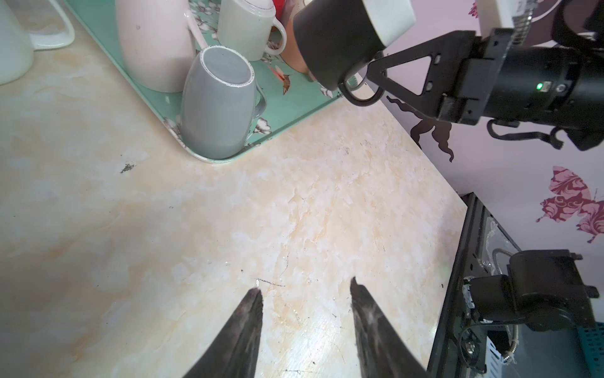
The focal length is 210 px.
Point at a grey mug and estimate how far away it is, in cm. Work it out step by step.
Pixel: (219, 111)
Edge pixels: (191, 150), (244, 58)
Apparent span = √((244 − 191)² + (150 − 58)²) = 106 px
Real span ≈ 11.5 cm
Distance from the camera = focal length × real span ÷ apparent span = 210 × 11.5 ÷ 106 = 22.8 cm
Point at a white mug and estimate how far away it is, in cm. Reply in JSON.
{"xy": [246, 20], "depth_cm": 32.6}
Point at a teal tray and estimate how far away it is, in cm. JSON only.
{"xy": [292, 104], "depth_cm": 39.0}
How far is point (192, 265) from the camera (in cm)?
21.2
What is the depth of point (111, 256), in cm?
18.6
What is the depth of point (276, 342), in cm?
21.7
